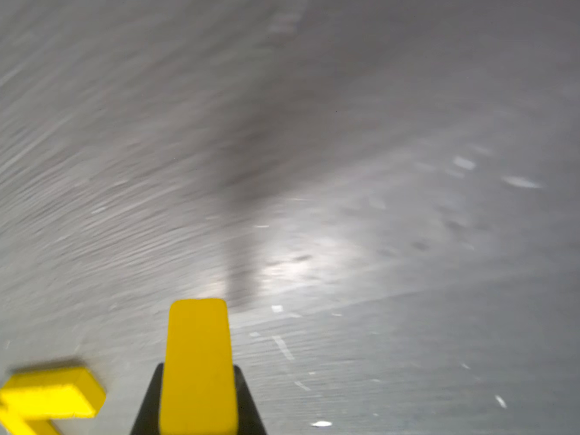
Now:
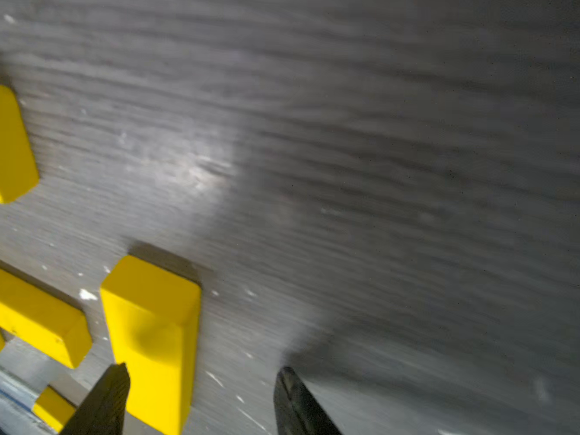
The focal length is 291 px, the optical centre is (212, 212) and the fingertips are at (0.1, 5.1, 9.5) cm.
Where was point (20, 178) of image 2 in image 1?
[98, 400]
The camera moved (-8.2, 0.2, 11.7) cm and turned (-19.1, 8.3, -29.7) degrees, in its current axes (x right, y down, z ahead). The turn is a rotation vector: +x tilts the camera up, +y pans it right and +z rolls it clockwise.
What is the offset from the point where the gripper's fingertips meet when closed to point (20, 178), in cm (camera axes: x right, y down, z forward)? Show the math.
In image 1: (98, 400)
Lens distortion: small, but non-square pixels can throw off triangulation
Depth by eye ≈ 8.8 cm
Right of the camera = (x − centre x) × depth ÷ focal length = (20 − 212) × 8.8 ÷ 291 = -5.8 cm
Down from the camera = (y − centre y) × depth ÷ focal length = (178 − 212) × 8.8 ÷ 291 = -1.0 cm
From the fingertips = (right, down, depth) − fingertips = (-5.8, -1.0, 8.8) − (0.1, 5.1, 9.5) = (-5.9, -6.1, -0.7) cm
Would the fingertips close on that exact spot? no
